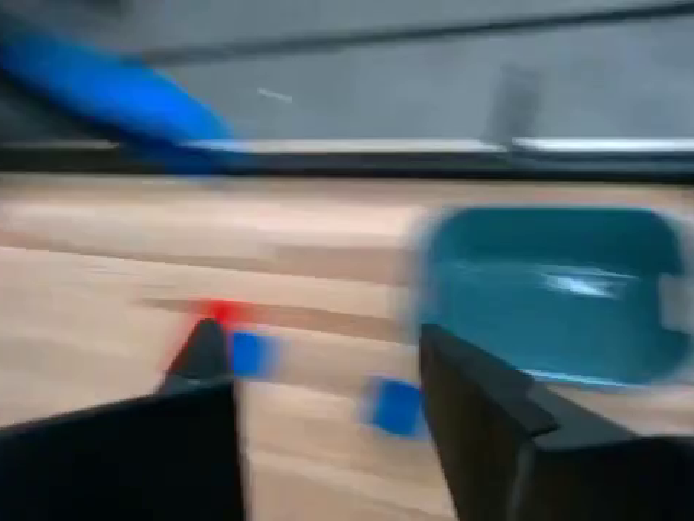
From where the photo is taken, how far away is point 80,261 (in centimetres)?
46.7

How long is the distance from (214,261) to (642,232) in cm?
32.5

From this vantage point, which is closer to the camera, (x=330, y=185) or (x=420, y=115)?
(x=330, y=185)

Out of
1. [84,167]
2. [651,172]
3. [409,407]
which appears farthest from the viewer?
[84,167]

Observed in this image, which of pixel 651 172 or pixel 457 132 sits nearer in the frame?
pixel 651 172

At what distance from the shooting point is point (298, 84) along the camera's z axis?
72.90 inches

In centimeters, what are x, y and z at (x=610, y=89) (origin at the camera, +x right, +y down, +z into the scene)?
(79.3, -51.5, 142.7)

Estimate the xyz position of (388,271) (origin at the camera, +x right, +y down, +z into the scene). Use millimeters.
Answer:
(32, 8, 368)

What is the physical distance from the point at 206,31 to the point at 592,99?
174.8cm

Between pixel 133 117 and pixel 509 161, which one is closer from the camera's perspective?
pixel 133 117

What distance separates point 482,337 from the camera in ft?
1.040

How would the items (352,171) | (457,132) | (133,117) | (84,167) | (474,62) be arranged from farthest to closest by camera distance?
(474,62) > (457,132) > (84,167) > (352,171) > (133,117)

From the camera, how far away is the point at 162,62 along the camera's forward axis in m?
2.218

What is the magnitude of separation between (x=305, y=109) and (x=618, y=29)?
1.072 meters

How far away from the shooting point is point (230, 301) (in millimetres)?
394

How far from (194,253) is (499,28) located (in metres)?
1.655

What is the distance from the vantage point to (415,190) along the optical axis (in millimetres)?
397

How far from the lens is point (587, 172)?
1.144 feet

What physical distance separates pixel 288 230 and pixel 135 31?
100.13 inches

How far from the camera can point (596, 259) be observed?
309 mm

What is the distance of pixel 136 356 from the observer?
394 millimetres

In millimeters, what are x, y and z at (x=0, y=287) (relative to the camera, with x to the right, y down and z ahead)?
(-364, 28, 481)

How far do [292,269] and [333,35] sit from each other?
1819 millimetres
